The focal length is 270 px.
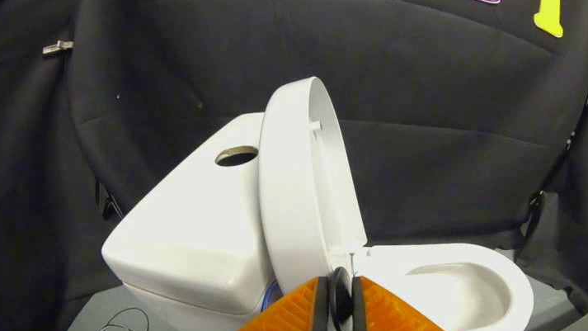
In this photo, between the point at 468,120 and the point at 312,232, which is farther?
the point at 468,120

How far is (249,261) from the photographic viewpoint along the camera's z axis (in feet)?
0.440

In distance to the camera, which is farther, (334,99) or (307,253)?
(334,99)

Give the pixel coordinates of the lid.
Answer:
[299, 184]

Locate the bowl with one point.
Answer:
(456, 287)

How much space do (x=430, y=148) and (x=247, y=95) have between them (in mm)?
530

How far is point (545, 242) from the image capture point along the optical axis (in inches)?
28.80

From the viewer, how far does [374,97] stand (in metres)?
0.644

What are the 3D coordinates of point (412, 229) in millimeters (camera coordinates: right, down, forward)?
(412, 261, 860)

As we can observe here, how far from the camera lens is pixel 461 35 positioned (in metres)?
0.528

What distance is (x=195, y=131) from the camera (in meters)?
0.724

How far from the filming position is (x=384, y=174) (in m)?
0.755

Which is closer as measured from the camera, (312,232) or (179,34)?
(312,232)

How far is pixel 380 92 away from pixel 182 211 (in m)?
0.601

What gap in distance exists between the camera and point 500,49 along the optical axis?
0.524m

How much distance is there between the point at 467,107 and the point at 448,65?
152 mm

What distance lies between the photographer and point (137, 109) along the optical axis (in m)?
0.696

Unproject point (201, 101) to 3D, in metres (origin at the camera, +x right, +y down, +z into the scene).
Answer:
(-0.251, -0.195, 0.677)

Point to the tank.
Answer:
(192, 229)

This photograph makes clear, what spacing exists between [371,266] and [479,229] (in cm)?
70.4
